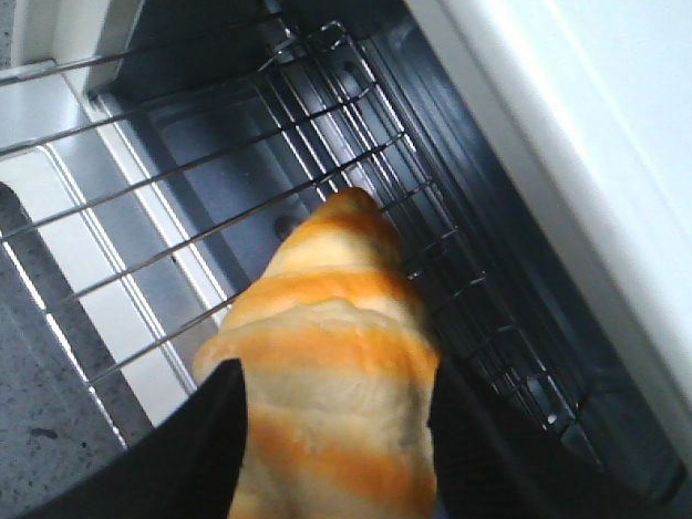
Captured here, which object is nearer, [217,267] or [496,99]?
[496,99]

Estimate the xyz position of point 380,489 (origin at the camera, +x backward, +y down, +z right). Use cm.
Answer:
(-10.9, 4.5, 0.7)

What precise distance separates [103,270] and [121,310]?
0.052ft

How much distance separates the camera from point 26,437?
0.660 ft

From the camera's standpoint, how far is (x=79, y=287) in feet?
0.63

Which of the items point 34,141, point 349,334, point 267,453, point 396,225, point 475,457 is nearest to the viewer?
point 475,457

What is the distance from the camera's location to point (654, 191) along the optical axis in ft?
0.31

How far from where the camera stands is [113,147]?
210 millimetres

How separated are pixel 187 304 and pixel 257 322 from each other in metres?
0.08

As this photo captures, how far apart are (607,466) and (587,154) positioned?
9.38 inches

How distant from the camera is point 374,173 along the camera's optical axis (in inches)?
12.12

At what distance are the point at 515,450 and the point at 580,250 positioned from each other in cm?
3.4

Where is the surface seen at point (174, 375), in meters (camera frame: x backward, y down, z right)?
(-0.200, 0.042, -0.063)

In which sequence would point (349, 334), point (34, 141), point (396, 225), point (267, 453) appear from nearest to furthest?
point (267, 453), point (349, 334), point (34, 141), point (396, 225)

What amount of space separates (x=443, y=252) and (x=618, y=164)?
0.23 metres

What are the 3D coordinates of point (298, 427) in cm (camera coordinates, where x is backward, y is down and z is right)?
(-11.7, 3.6, -1.0)

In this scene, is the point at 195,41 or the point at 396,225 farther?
the point at 396,225

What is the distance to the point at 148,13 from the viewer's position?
0.19 m

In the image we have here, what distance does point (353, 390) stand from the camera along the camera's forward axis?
12.0 centimetres

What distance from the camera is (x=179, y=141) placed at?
0.23m

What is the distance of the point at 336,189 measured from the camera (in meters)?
0.29

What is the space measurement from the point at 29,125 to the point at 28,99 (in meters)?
0.01

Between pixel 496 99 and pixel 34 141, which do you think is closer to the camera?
pixel 496 99
